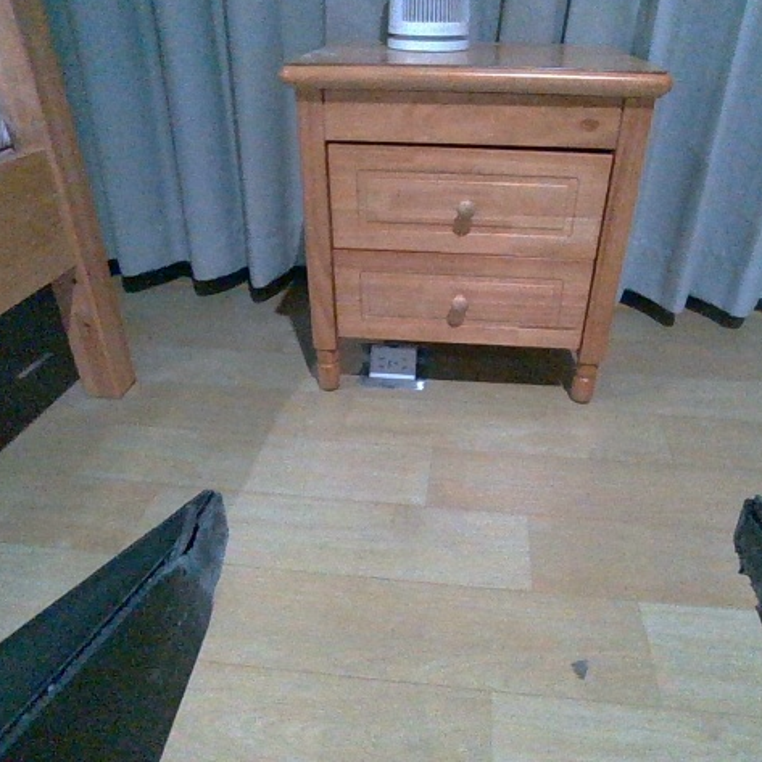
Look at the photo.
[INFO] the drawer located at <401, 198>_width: 5.5 inches
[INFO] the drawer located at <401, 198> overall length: 14.3 inches
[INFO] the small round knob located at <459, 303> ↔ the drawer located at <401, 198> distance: 6.7 inches
